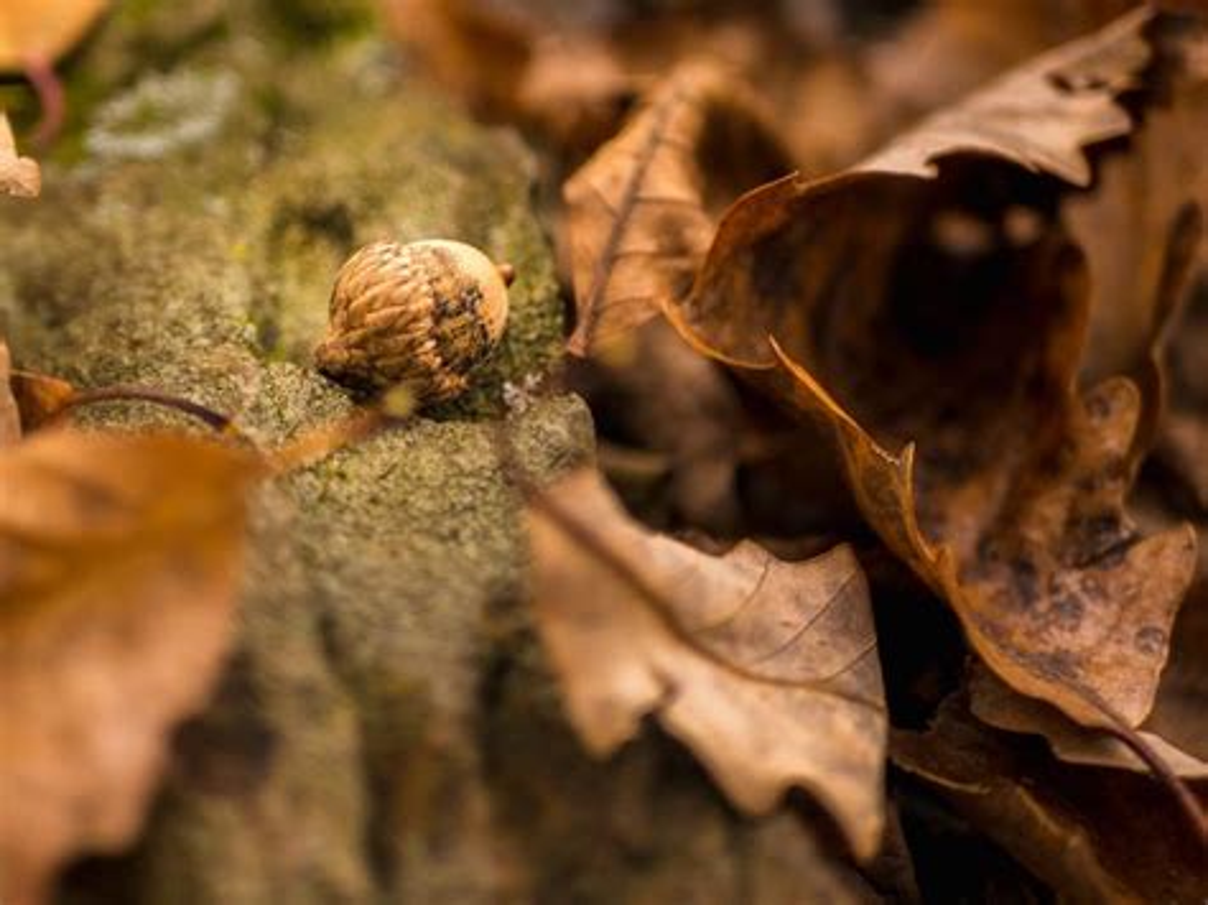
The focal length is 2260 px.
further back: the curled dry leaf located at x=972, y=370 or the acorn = the curled dry leaf
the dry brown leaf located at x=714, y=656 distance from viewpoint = 195 mm
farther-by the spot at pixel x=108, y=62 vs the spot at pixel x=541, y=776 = 81 mm
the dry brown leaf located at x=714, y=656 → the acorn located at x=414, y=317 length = 46 mm
